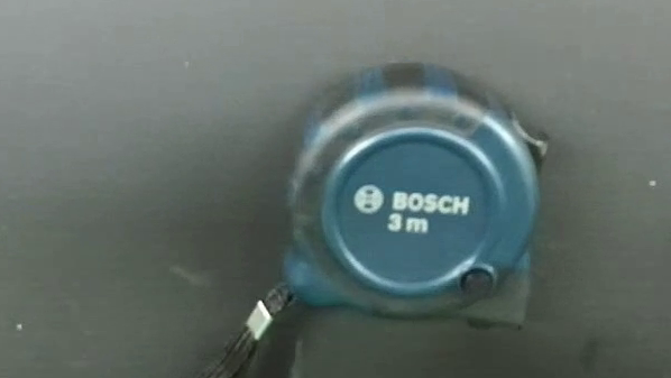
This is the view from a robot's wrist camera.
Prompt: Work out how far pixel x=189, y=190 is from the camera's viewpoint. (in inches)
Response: 8.9in

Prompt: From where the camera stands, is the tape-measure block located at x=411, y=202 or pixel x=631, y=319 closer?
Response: the tape-measure block located at x=411, y=202

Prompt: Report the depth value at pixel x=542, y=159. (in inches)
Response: 8.8in

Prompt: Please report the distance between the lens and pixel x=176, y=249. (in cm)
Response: 23.2cm

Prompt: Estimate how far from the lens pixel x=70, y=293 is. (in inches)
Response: 9.3in

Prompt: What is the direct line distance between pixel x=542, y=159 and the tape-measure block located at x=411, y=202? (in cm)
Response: 4.7cm

